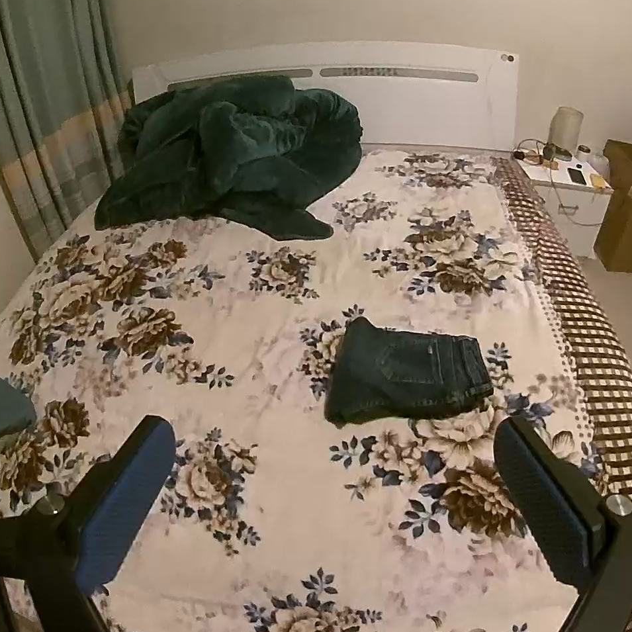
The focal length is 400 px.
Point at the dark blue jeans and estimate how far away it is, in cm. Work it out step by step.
Location: (386, 373)
Edge pixels: (333, 368), (485, 396)
Size in the image = √((485 - 333)² + (396 - 368)²) = 155 px
Real size ≈ 29.1 cm
Distance from the camera = focal length · real size / size in the image = 400 · 29.1 / 155 = 75.1 cm
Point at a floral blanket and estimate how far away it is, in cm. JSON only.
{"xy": [304, 564], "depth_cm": 52.9}
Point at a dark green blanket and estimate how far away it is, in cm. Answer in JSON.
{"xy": [246, 149], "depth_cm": 118.3}
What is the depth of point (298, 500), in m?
0.607
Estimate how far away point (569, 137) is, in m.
1.622
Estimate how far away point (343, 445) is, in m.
0.678
